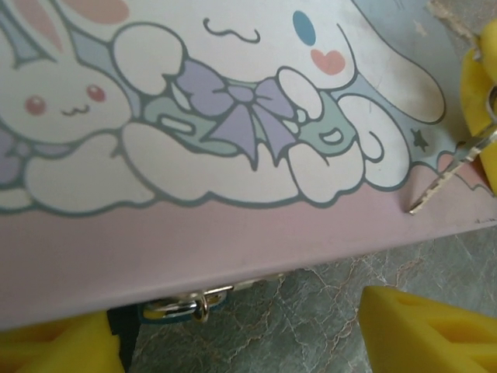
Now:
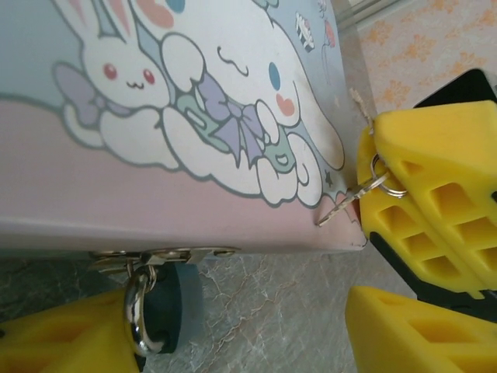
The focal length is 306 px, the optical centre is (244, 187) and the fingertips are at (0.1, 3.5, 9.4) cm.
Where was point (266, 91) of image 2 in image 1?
[293, 51]
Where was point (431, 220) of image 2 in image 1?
out of view
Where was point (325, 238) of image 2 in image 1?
[426, 227]
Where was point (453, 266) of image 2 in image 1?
out of view
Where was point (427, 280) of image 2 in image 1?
out of view
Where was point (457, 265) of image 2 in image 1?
out of view
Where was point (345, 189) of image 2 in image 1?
[452, 146]
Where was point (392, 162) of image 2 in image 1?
out of view
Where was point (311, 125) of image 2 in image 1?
[377, 75]
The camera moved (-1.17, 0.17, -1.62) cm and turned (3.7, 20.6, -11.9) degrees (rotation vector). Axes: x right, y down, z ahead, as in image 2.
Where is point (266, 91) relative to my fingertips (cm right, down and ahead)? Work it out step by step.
Match in image 1: (293, 51)
Lens distortion: small
With the camera's turn undone = (293, 51) rotated by (-3.7, -20.6, 11.9) degrees = (207, 76)
Parallax in x = 207 - 266 = -59 px
Pixels from centre = 207 - 244 = -37 px
Depth = (focal length * move right - pixels from centre * move ahead) / parallax = (306 * (-1.17) - (-37) * (-1.62)) / (-59) = (-358.02 - 59.94) / (-59) = -417.96 / (-59) = 7.1 cm
Right of the camera = (x - centre x) * depth / focal length = (266 - 244) * 7.1 / 306 = 0.5 cm
Down from the camera = (y - centre y) * depth / focal length = (91 - 187) * 7.1 / 306 = -2.2 cm
Offset = (right, down, depth) - fingertips = (0.5, -2.2, 7.1) - (0.1, 3.5, 9.4) = (0.4, -5.7, -2.3) cm
Would the fingertips close on that exact spot? no
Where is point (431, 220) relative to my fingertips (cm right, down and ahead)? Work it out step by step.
Match in image 1: out of view, so can't triangulate
Depth: about 9.4 cm
Right of the camera = (x - centre x) * depth / focal length = (431 - 244) * 9.4 / 306 = 5.7 cm
Down from the camera = (y - centre y) * depth / focal length = (220 - 187) * 9.4 / 306 = 1.0 cm
Offset = (right, down, depth) - fingertips = (5.7, 1.0, 9.4) - (0.1, 3.5, 9.4) = (5.6, -2.5, 0.0) cm
Would the fingertips close on that exact spot? no
